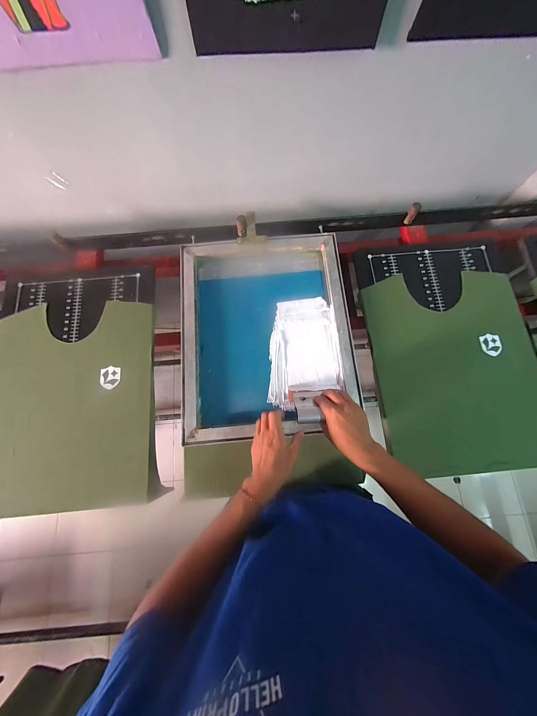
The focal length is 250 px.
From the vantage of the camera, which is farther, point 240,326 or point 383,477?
point 240,326

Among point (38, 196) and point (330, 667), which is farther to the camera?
point (38, 196)

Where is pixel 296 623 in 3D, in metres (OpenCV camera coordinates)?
(0.030, 0.288, 0.267)

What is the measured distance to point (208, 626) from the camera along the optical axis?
0.258m

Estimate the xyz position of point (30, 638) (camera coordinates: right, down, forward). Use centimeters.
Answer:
(-104.9, 123.7, 108.8)

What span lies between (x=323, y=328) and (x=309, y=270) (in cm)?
16.7

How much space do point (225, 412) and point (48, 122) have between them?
713mm

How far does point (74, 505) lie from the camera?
58.9cm

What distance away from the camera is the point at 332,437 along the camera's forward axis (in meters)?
0.462

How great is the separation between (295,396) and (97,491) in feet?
1.775

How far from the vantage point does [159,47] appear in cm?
40.1

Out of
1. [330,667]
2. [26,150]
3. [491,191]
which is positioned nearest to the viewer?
[330,667]

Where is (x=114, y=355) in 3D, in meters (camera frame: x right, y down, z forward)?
(-0.391, -0.006, 0.624)

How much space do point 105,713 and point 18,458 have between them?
22.66 inches

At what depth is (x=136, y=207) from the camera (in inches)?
28.78

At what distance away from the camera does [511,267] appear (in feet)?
2.225

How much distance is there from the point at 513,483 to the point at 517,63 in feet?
5.155

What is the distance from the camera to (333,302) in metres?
0.618

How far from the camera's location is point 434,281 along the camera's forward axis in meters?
0.658

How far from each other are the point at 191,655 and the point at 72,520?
1418 millimetres

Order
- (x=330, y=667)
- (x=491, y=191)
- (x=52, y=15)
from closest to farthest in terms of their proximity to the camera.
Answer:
(x=330, y=667)
(x=52, y=15)
(x=491, y=191)

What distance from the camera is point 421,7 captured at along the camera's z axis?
385mm

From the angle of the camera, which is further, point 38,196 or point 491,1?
point 38,196
